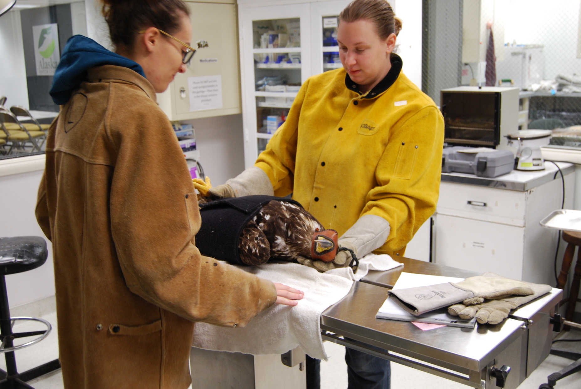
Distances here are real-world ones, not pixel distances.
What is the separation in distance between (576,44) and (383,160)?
242 centimetres

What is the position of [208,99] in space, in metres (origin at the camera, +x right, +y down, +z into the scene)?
(-0.60, -0.69, 3.94)

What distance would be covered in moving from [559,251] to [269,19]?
2470 millimetres

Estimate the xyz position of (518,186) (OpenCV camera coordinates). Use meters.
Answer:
(1.22, -0.04, 2.89)

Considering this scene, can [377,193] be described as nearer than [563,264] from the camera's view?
Yes

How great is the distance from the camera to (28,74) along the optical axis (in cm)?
359

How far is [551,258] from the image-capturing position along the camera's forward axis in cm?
325

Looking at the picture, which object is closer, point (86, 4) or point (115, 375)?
point (115, 375)

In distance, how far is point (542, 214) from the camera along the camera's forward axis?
310 cm

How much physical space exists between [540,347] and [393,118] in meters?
0.78

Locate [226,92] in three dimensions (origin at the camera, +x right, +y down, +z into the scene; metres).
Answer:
(-0.48, -0.76, 4.07)

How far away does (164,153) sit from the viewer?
1.06m

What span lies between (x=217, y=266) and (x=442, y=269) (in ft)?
2.58

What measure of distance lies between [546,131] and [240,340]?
2.53 m

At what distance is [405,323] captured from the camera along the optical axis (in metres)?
1.30

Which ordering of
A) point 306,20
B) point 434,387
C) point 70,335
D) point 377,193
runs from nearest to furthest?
point 70,335, point 377,193, point 434,387, point 306,20

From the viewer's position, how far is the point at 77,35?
1182 mm

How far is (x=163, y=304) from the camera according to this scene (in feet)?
3.55

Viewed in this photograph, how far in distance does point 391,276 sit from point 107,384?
0.84 m

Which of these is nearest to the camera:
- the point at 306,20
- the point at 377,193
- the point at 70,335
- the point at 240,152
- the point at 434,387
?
the point at 70,335

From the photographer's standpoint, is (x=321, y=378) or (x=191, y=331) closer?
(x=191, y=331)

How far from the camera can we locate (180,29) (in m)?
1.17

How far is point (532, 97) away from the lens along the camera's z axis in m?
3.66
